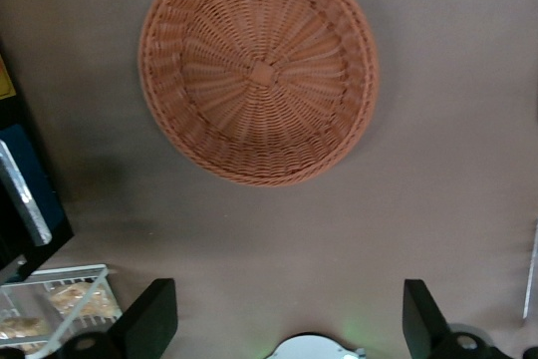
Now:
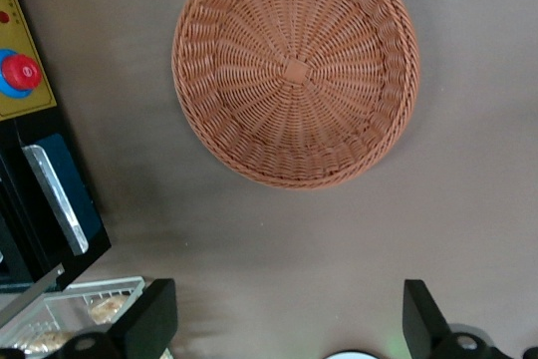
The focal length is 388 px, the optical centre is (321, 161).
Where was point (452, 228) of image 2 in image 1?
[405, 224]
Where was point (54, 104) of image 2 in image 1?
[13, 93]
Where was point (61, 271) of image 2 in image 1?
[22, 262]
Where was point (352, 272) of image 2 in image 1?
[311, 262]
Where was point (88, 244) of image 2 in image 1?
[51, 236]
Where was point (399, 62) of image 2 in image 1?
[359, 70]
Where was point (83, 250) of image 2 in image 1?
[45, 241]
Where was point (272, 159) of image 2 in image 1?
[236, 155]
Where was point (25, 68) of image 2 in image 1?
out of view
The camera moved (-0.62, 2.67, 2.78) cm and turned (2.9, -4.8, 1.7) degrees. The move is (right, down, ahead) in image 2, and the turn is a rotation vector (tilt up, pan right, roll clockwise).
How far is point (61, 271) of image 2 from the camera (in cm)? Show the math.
Same point in image 1: (22, 262)
Lens distortion: small
With the camera's turn undone = (22, 262) rotated by (-2.9, 4.8, -1.7) degrees = (70, 285)
Shift in y = 285 − 271 = 14 px
Pixels from centre = 285 − 161 = 124 px
Depth = (focal length × move down − pixels from centre × move ahead) ÷ shift = (388 × 2.67 − 124 × 2.78) ÷ 14 = (1035.96 − 344.72) ÷ 14 = 691.24 ÷ 14 = 49.4 cm
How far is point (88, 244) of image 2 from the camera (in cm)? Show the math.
Same point in image 1: (51, 236)
Lens distortion: small
With the camera's turn undone = (51, 236) rotated by (-2.9, 4.8, -1.7) degrees = (96, 259)
Shift in y = 259 − 244 = 15 px
Pixels from centre = 259 − 161 = 98 px
Depth = (focal length × move down − pixels from centre × move ahead) ÷ shift = (388 × 2.67 − 98 × 2.78) ÷ 15 = (1035.96 − 272.44) ÷ 15 = 763.52 ÷ 15 = 50.9 cm
